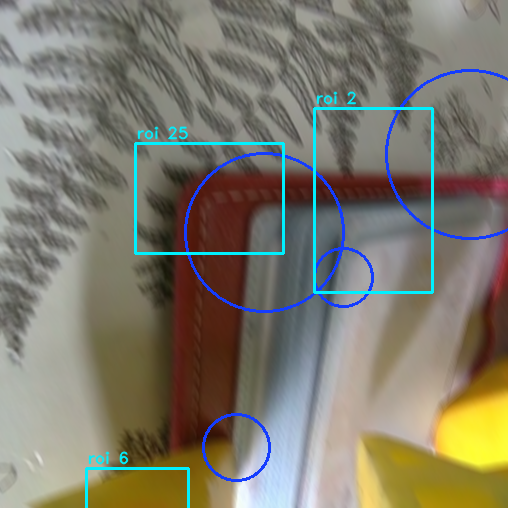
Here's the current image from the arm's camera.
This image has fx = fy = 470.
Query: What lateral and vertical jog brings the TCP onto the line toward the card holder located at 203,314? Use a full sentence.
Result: Getting the TCP in line with the card holder located at 203,314 takes 16mm to the left and 33mm up.
